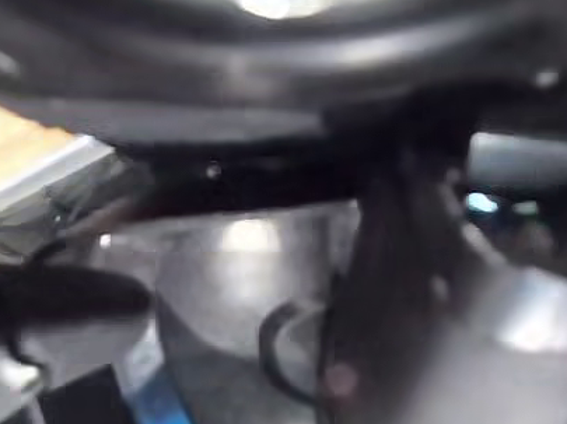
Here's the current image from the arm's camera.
What is the range offset of the point at x=195, y=241 behind the point at x=440, y=158 (centimetres)? Use a full sentence.
=> Seen from the camera, the point at x=195, y=241 lies further off than the point at x=440, y=158 by about 4.6 centimeters.
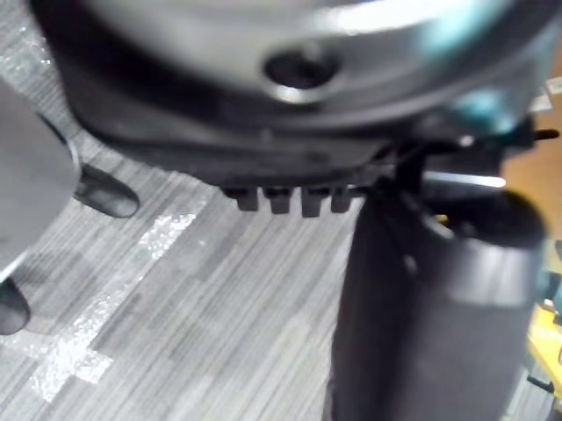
What is the range offset of the point at x=48, y=69 behind the point at x=547, y=15 (centimetres)? Use a full sentence.
=> Seen from the camera, the point at x=48, y=69 lies further off than the point at x=547, y=15 by about 44.8 centimeters.
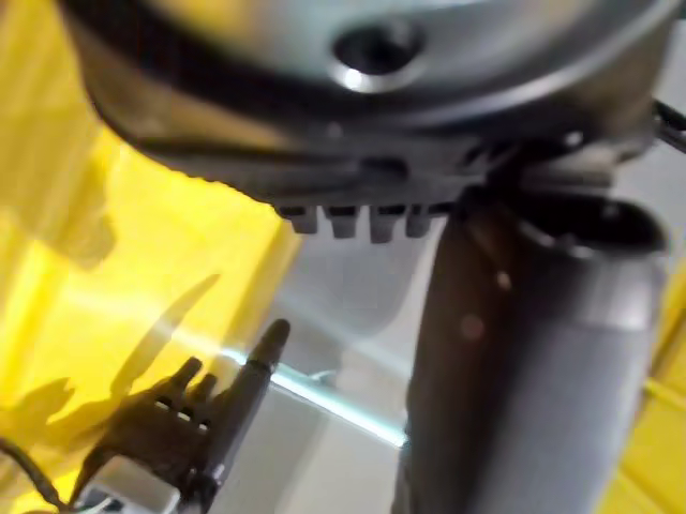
What is the range offset of the point at x=153, y=214 behind the point at x=444, y=72 (centimetres)? Use a full sentence.
=> Seen from the camera, the point at x=153, y=214 lies further off than the point at x=444, y=72 by about 12.2 centimeters.
